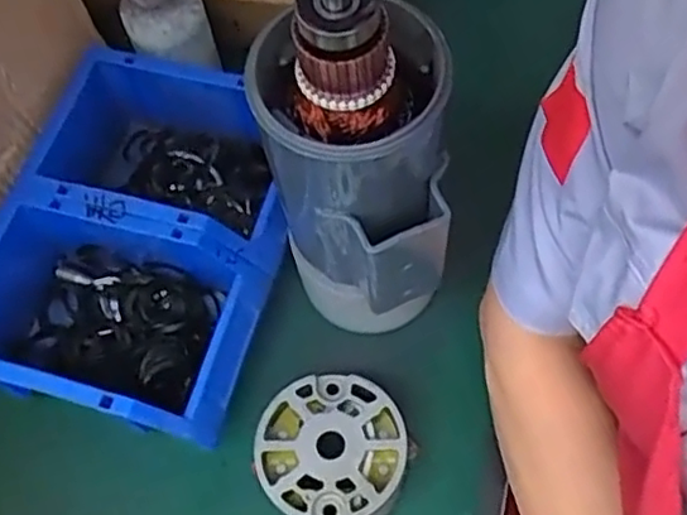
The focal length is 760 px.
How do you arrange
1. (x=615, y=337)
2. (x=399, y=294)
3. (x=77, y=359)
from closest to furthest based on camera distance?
(x=615, y=337), (x=399, y=294), (x=77, y=359)

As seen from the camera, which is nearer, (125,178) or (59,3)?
(59,3)

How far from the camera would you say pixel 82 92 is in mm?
467

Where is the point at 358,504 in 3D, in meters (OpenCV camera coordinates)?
(0.008, 0.126, 0.390)

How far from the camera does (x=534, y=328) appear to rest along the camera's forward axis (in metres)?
0.378

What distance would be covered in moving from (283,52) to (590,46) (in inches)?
4.87

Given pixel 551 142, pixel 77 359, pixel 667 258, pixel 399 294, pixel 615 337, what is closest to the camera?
pixel 667 258

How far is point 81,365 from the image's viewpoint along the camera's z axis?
0.453m

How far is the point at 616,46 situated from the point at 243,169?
304 millimetres

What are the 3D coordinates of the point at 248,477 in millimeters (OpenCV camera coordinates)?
(-53, 124, 434)

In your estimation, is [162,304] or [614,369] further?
[162,304]

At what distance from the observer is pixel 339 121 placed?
0.985 ft

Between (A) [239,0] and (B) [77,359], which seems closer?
(B) [77,359]

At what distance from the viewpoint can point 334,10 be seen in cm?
26.1

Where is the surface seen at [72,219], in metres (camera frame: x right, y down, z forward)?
(-0.156, -0.022, 0.442)

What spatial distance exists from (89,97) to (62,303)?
0.129 metres

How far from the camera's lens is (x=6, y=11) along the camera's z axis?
0.432 m

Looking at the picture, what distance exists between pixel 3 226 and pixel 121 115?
113mm

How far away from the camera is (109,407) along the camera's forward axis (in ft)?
1.284

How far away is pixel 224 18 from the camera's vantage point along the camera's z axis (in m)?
0.533

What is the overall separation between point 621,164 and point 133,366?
0.302 m

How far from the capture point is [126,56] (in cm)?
46.9

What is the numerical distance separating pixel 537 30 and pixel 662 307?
0.393 m
